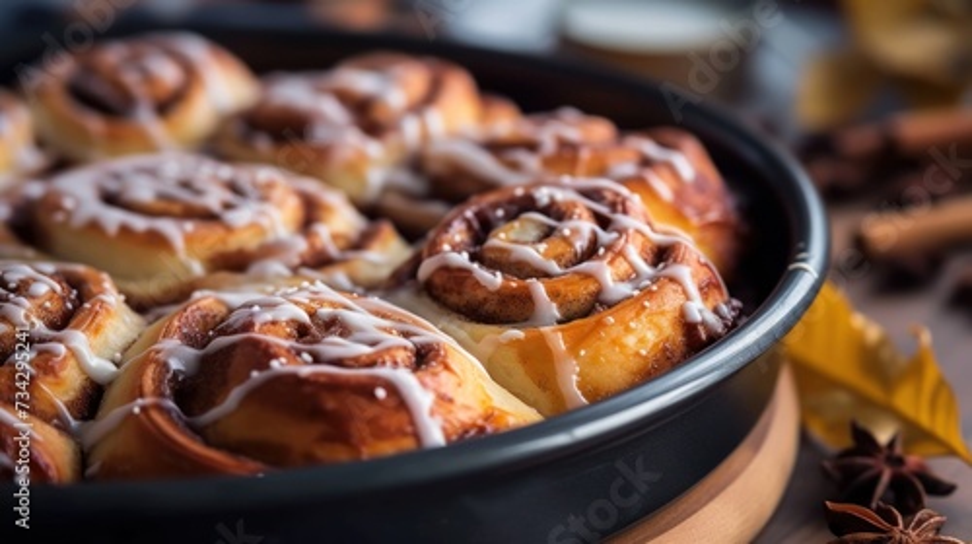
- Between the star anise located at 883,475 and the glazed cinnamon roll located at 290,389, what's closest to the camera?
- the glazed cinnamon roll
- Sanity check: how long is the glazed cinnamon roll located at 290,389 really?
- 3.0 in
